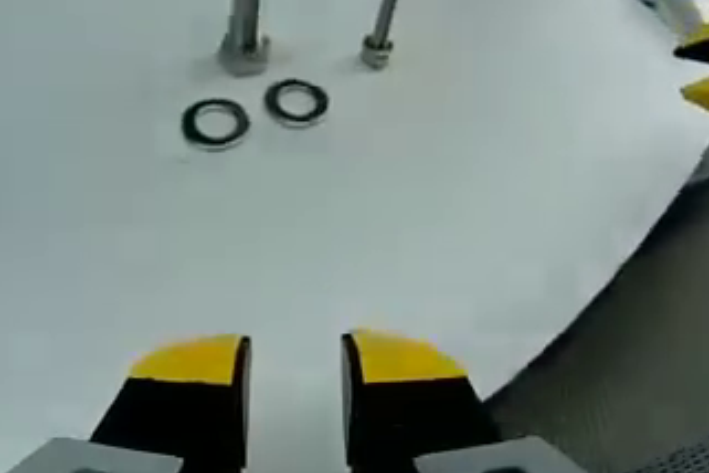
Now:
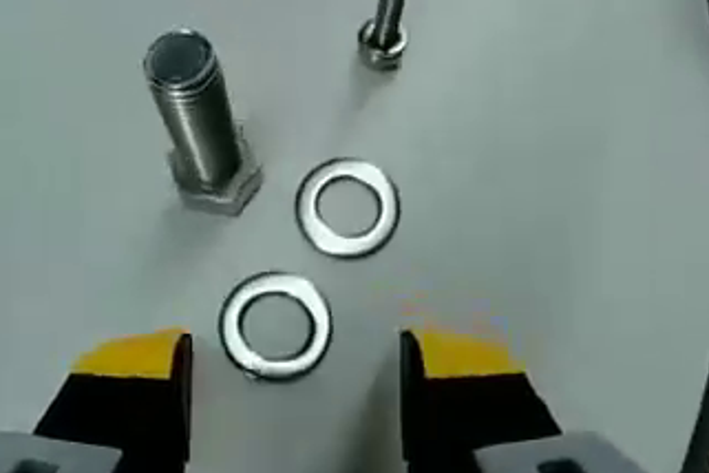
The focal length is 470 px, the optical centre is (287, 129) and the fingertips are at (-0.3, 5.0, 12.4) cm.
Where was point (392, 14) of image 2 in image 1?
[386, 26]
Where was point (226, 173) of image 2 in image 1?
[245, 47]
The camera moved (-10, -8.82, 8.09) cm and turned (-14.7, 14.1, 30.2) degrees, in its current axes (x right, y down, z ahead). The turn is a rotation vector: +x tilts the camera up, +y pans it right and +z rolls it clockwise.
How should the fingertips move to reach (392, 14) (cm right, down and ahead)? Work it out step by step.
Match in image 1: (386, 26)
Lens distortion: small
Corrected for the turn = (386, 26) rotated by (14.7, -14.1, -30.2) degrees = (173, -114)
Disparity in x = 173 - 392 = -219 px
Pixels from centre = 173 - 287 = -114 px
Depth = (focal length × move right - pixels from centre × move ahead) / disparity = (470 × (-10) - (-114) × 8.09) / (-219) = (-4700 - (-922.26)) / (-219) = -3777.74 / (-219) = 17.2 cm
Right of the camera ≈ 4.0 cm
Down from the camera ≈ -4.4 cm
Offset = (right, down, depth) - fingertips = (4.0, -4.4, 17.2) - (-0.3, 5.0, 12.4) = (4.3, -9.4, 4.8) cm
If I closed now, would that point be between the fingertips? no
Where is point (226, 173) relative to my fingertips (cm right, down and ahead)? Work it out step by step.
Match in image 1: (245, 47)
Lens distortion: small
Corrected for the turn = (245, 47) rotated by (14.7, -14.1, -30.2) degrees = (44, -20)
Disparity in y = -20 - 173 = -193 px
Pixels from centre = -20 - 129 = -149 px
Depth = (focal length × move down - pixels from centre × move ahead) / disparity = (470 × (-8.82) - (-149) × 8.09) / (-193) = (-4145.4 - (-1205.41)) / (-193) = -2939.99 / (-193) = 15.2 cm
Right of the camera = (x - centre x) × depth / focal length = (226 - 287) × 15.2 / 470 = -2.0 cm
Down from the camera = (y - centre y) × depth / focal length = (173 - 129) × 15.2 / 470 = 1.4 cm
Offset = (right, down, depth) - fingertips = (-2.0, 1.4, 15.2) - (-0.3, 5.0, 12.4) = (-1.7, -3.6, 2.8) cm
If I closed now, would that point be between the fingertips? no
